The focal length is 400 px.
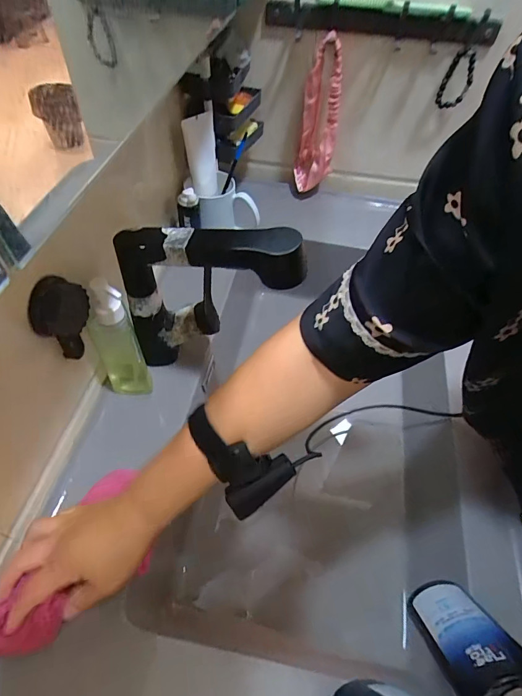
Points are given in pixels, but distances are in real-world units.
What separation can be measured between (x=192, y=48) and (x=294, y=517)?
2.610 feet

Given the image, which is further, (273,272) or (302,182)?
(302,182)

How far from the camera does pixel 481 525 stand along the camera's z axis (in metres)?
0.431

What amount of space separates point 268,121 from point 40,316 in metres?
0.537

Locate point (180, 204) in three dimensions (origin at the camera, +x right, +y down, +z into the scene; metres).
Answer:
(-0.117, -0.208, 0.581)

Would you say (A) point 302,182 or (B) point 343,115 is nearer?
(B) point 343,115

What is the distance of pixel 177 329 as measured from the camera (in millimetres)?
490

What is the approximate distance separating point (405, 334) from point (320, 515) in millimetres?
385

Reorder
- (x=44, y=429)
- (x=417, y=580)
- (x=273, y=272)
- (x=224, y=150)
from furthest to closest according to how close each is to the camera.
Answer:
(x=224, y=150) → (x=417, y=580) → (x=44, y=429) → (x=273, y=272)

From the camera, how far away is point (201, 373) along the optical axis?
1.737 feet

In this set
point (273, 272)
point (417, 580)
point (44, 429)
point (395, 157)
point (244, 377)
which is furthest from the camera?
point (395, 157)

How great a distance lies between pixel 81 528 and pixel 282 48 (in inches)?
26.63

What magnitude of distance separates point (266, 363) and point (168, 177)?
426 mm

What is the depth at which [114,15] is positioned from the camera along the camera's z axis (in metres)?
0.674

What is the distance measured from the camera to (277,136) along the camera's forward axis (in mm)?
716

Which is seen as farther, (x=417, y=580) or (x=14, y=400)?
(x=417, y=580)

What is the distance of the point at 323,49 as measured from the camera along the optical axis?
573 mm

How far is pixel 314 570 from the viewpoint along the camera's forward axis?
52.2 cm

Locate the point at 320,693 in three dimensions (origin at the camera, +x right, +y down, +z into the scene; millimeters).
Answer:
(55, 320, 370)

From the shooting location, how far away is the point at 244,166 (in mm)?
758

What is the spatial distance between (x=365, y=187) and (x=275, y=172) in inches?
6.89

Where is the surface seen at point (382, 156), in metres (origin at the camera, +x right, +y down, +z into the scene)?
(0.216, -0.341, 0.711)

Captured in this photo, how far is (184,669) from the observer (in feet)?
1.216
